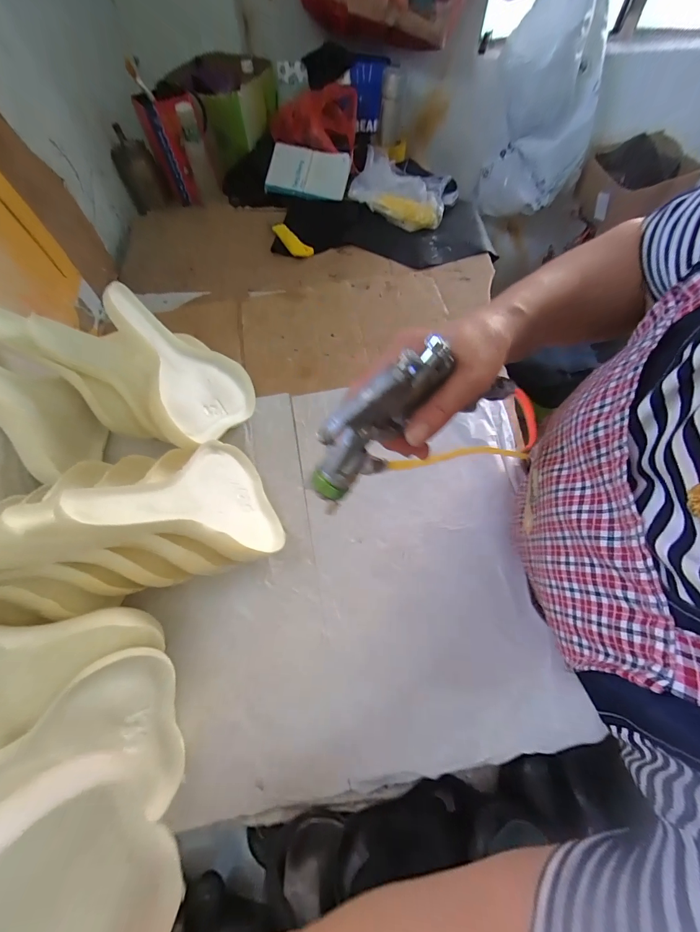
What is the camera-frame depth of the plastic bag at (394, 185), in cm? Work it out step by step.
Edges: (367, 152), (457, 198)
Physical size across the line of sight ≈ 25.3 cm
Apparent size = √((457 − 367)² + (198 − 152)²) = 101 px
Focal length ≈ 350 px
Depth = focal length × physical size ÷ apparent size = 350 × 25.3 ÷ 101 = 87.7 cm
